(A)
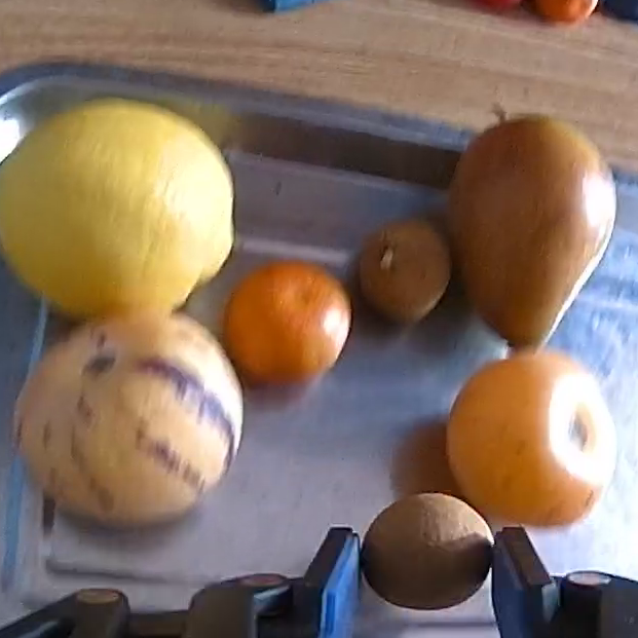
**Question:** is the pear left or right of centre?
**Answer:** right

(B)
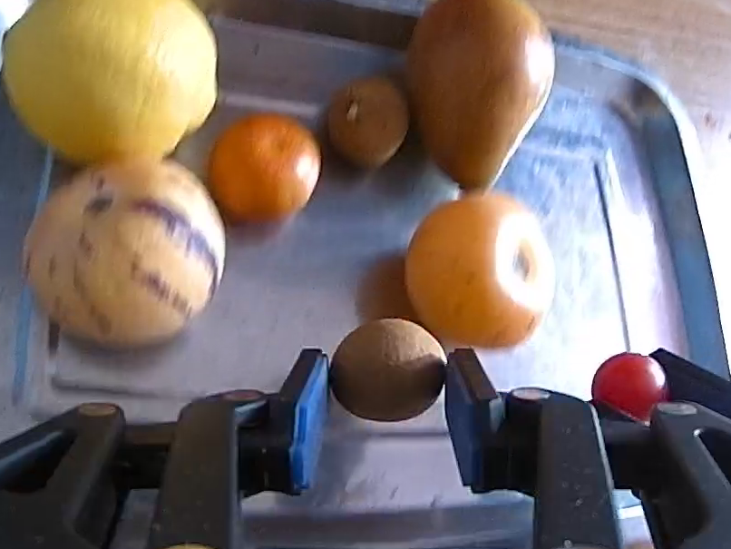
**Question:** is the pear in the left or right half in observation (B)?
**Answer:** right

